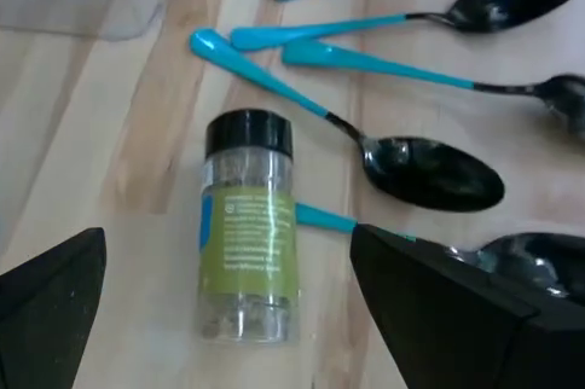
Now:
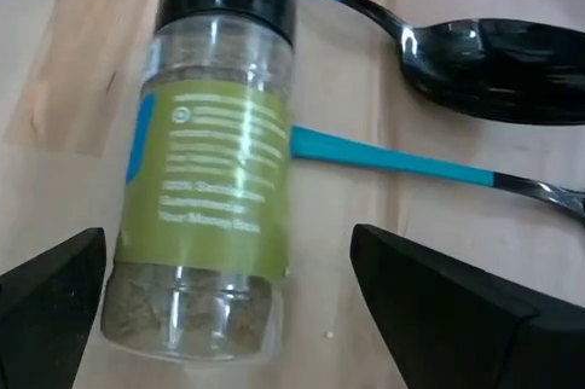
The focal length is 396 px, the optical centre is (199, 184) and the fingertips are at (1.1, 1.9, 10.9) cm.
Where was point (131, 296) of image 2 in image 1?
[214, 313]
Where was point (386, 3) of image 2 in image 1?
[355, 121]
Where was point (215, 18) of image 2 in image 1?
[245, 150]
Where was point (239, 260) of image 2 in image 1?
[271, 288]
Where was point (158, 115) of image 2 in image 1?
[216, 208]
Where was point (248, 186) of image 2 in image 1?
[272, 246]
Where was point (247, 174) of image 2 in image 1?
[271, 239]
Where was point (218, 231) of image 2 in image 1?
[258, 272]
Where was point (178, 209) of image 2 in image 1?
[234, 262]
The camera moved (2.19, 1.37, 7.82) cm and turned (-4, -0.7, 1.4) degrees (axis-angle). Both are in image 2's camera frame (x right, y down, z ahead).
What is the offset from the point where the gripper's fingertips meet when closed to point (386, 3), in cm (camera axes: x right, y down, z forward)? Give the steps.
In image 1: (355, 121)
Lens distortion: small
Without the rotation = (355, 121) rotated by (4, 0.7, -1.4) degrees = (361, 88)
Disparity in y = 88 − 3 = 85 px
Pixels from centre = 88 − 184 = -96 px
Depth = (focal length × move down − pixels from centre × move ahead) ÷ disparity = (396 × 1.37 − (-96) × 7.82) ÷ 85 = (542.52 − (-750.72)) ÷ 85 = 1293.24 ÷ 85 = 15.2 cm
Right of the camera ≈ 7.3 cm
Down from the camera ≈ -7.1 cm
From the fingertips = (right, down, depth) − fingertips = (7.3, -7.1, 15.2) − (1.1, 1.9, 10.9) = (6.2, -9.0, 4.3) cm
Would the fingertips close on that exact spot? no
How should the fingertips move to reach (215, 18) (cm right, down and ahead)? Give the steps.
In image 1: (245, 150)
Lens distortion: small
Without the rotation = (245, 150) rotated by (4, 0.7, -1.4) degrees = (249, 121)
Disparity in y = 121 − 18 = 103 px
Pixels from centre = 121 − 184 = -63 px
Depth = (focal length × move down − pixels from centre × move ahead) ÷ disparity = (396 × 1.37 − (-63) × 7.82) ÷ 103 = (542.52 − (-492.66)) ÷ 103 = 1035.18 ÷ 103 = 10.1 cm
Right of the camera = (x − centre x) × depth ÷ focal length = (215 − 199) × 10.1 ÷ 396 = 0.4 cm
Down from the camera = (y − centre y) × depth ÷ focal length = (18 − 184) × 10.1 ÷ 396 = -4.2 cm
From the fingertips = (right, down, depth) − fingertips = (0.4, -4.2, 10.1) − (1.1, 1.9, 10.9) = (-0.7, -6.1, -0.8) cm
Would the fingertips close on that exact spot? no
